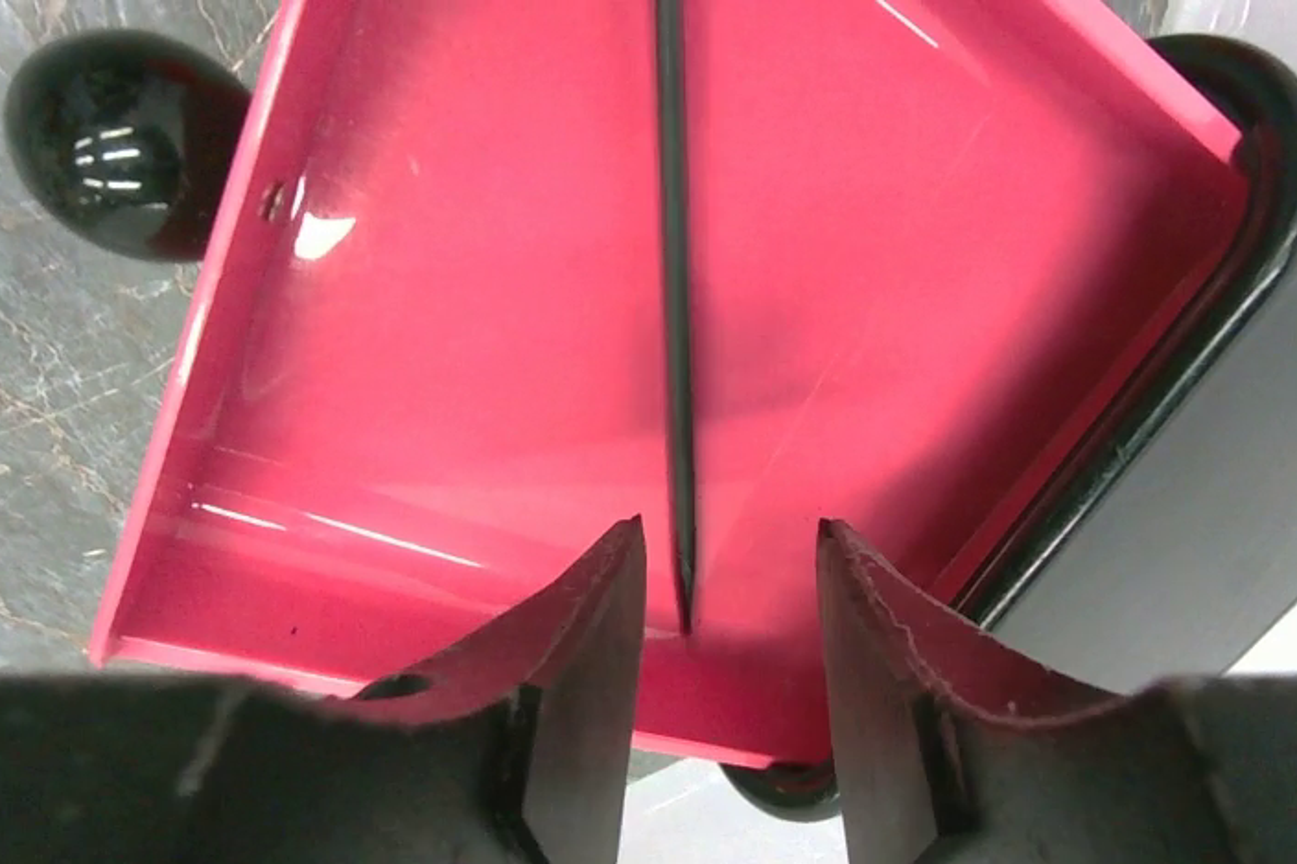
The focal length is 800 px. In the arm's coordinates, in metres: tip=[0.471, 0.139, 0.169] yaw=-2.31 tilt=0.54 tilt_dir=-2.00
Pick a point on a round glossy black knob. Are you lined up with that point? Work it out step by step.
Round glossy black knob: pixel (126, 109)
Where the gripper would land: (647, 425)
Offset right in the image: about -0.064 m
Offset up in the image: about 0.077 m
Image right, in the arm's axes = (cos(yaw), sin(yaw)) = (cos(-2.31), sin(-2.31)) = (-0.674, -0.739)
Image up, in the arm's axes = (-sin(yaw), cos(yaw)) = (0.739, -0.674)
Move = offset right * image right + offset up * image up = -0.064 * (-0.674, -0.739) + 0.077 * (0.739, -0.674) = (0.100, -0.005) m
New position = tip + move = (0.471, 0.139) + (0.100, -0.005) = (0.571, 0.134) m
Length of the move = sqrt(0.100^2 + (-0.005)^2) = 0.100 m
Lined up (within 0.02 m)? 0.100 >= 0.02, so no
